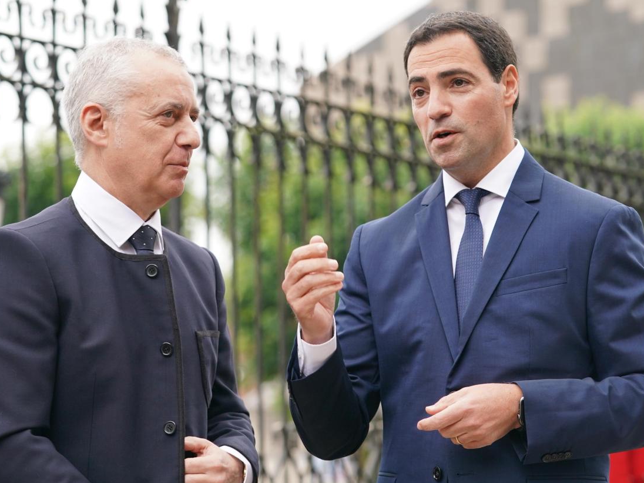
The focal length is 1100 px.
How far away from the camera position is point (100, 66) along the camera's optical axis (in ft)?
8.80

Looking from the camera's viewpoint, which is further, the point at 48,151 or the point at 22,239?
the point at 48,151

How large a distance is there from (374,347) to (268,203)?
21237 millimetres

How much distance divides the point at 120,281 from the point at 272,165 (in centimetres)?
946

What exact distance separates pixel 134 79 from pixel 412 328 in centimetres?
91

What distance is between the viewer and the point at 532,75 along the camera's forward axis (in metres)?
40.5

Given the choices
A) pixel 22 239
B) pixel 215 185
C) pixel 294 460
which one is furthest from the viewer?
pixel 215 185

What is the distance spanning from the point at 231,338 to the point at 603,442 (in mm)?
1281

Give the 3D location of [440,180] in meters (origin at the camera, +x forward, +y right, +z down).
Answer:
(2.96, 0.32, -0.16)

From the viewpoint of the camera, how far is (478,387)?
8.03 ft

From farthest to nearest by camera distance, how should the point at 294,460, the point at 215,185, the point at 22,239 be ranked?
the point at 215,185
the point at 294,460
the point at 22,239

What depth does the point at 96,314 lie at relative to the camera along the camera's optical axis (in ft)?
8.09

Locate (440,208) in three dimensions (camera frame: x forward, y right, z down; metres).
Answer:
(2.88, 0.31, -0.09)

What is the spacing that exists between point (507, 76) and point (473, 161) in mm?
262

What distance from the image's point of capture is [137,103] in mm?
2634

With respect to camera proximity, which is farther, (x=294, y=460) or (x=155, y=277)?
(x=294, y=460)

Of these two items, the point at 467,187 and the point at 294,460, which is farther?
the point at 294,460

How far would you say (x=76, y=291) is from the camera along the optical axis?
8.08 ft

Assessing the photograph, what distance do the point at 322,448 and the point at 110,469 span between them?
1.95 ft

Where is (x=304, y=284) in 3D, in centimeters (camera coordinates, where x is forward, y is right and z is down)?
(250, -4, 10)

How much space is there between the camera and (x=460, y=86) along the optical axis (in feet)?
9.12

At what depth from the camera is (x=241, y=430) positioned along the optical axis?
2792mm

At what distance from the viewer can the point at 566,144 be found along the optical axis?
24.6 ft
